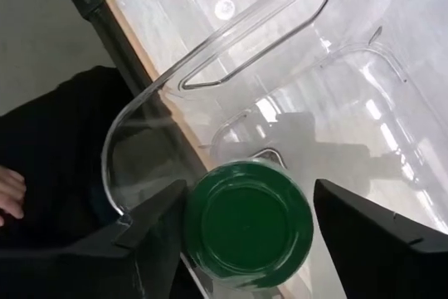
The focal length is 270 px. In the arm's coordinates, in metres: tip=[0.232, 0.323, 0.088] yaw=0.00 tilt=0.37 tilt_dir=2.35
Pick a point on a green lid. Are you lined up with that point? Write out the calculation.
Green lid: pixel (216, 191)
Going straight down, the gripper lands at: (257, 194)
Offset right in the image ≈ -0.009 m
Offset up in the image ≈ 0.007 m
Image right, in the arm's axes = (cos(yaw), sin(yaw)) = (cos(0.00), sin(0.00)) = (1.000, 0.000)
Image up, in the arm's axes = (-sin(yaw), cos(yaw)) = (0.000, 1.000)
Move = offset right * image right + offset up * image up = -0.009 * (1.000, 0.000) + 0.007 * (0.000, 1.000) = (-0.009, 0.007) m
Target = tip + move = (0.232, 0.323) + (-0.009, 0.007) = (0.223, 0.330) m
Length of the move = sqrt((-0.009)^2 + 0.007^2) = 0.011 m
Lined up (within 0.02 m)? 0.011 < 0.02, so yes
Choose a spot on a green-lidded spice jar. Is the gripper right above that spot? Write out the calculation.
Green-lidded spice jar: pixel (250, 224)
Going straight down, the gripper lands at: (257, 194)
Offset right in the image ≈ 0.001 m
Offset up in the image ≈ -0.004 m
Image right, in the arm's axes = (cos(yaw), sin(yaw)) = (cos(0.00), sin(0.00)) = (1.000, 0.000)
Image up, in the arm's axes = (-sin(yaw), cos(yaw)) = (0.000, 1.000)
Move = offset right * image right + offset up * image up = 0.001 * (1.000, 0.000) + (-0.004) * (0.000, 1.000) = (0.001, -0.004) m
Target = tip + move = (0.232, 0.323) + (0.001, -0.004) = (0.233, 0.319) m
Length of the move = sqrt(0.001^2 + (-0.004)^2) = 0.004 m
Lined up (within 0.02 m)? 0.004 < 0.02, so yes
